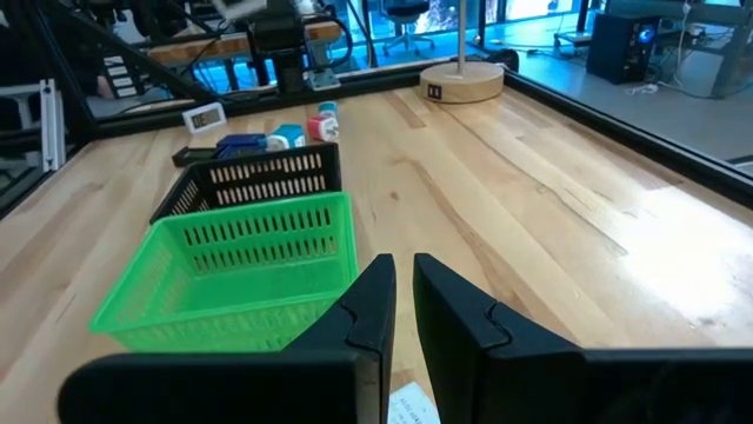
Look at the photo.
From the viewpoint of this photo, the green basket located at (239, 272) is 32cm away.
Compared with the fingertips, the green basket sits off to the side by 12cm to the left.
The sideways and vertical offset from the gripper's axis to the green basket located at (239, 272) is 12cm to the left and 11cm down.
